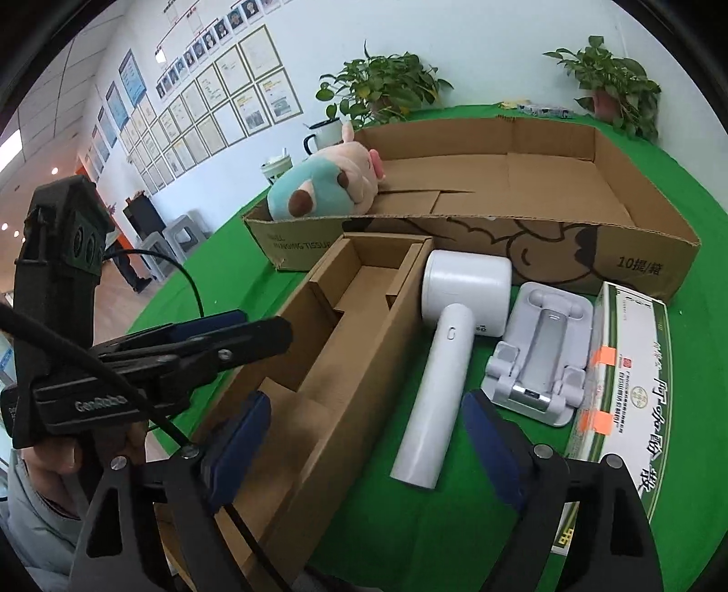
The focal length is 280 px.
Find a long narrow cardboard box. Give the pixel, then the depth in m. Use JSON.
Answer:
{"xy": [328, 359], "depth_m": 0.206}

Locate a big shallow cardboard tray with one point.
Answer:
(638, 236)

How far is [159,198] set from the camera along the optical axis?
254.6cm

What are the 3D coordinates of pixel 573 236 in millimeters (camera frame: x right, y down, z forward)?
(159, -60, 163)

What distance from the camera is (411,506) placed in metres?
0.143

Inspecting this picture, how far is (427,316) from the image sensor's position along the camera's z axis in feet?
0.661

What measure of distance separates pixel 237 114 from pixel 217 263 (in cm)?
167.4

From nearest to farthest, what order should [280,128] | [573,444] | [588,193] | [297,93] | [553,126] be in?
[573,444] < [588,193] < [553,126] < [297,93] < [280,128]

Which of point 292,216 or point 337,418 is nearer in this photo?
point 337,418

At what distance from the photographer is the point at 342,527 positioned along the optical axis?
0.468 ft

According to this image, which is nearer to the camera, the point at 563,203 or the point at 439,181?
the point at 563,203

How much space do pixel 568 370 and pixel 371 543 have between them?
0.558ft

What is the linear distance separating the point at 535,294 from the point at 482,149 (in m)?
0.386

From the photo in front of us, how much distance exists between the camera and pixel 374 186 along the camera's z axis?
1.153ft

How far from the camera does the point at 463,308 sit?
18.3 centimetres

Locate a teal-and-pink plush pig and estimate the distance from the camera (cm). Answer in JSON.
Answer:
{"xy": [328, 186], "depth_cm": 29.2}

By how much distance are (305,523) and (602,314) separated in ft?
0.764

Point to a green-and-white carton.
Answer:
(624, 378)

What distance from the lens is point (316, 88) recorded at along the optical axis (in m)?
1.101

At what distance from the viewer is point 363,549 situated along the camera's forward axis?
0.424ft

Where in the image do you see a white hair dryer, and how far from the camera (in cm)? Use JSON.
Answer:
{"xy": [449, 345], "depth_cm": 17.1}

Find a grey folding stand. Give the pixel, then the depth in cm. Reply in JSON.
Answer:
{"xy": [540, 349], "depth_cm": 16.2}

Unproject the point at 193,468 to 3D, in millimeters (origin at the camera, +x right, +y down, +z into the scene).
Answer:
(-56, 50, 68)
